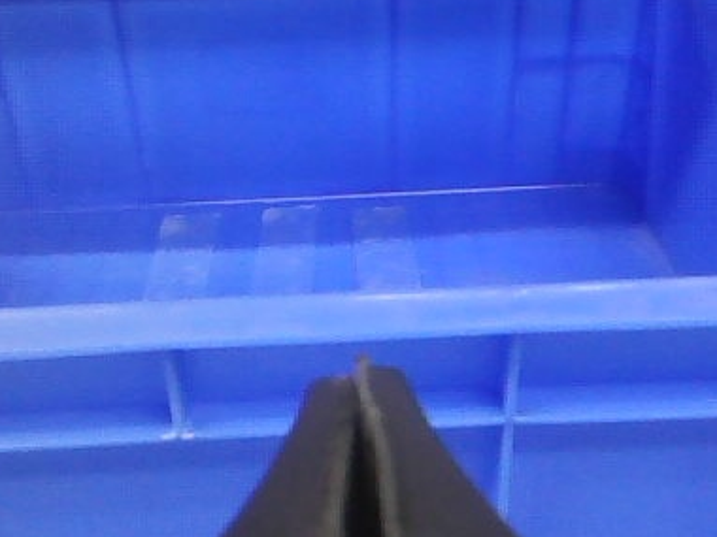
How much approach distance remains between the fingertips and the box located at (x=308, y=315)? Report lengths in centimetres. Answer in JSON.
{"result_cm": 5.8}
How far laterally do the gripper fingers have to travel to be aligned with the box located at (x=308, y=315)? Report lengths in centimetres. Answer in JSON. Count right as positive.
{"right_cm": -0.8}
